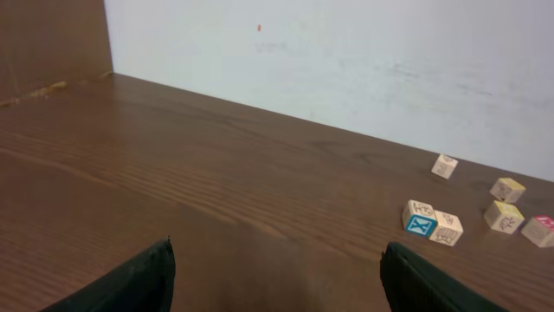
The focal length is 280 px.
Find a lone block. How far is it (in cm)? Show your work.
Location: (446, 165)
Endpoints: (439, 176), (449, 157)
Span in the image = sqrt((449 - 439)^2 + (176 - 157)^2) = 21 px
Physical span: about 3.8 cm
Distance from the camera = focal length * physical span / span in the image = 280 * 3.8 / 21 = 50.7 cm
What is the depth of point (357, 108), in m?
0.586
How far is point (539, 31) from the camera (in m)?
0.454
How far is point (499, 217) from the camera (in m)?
0.391
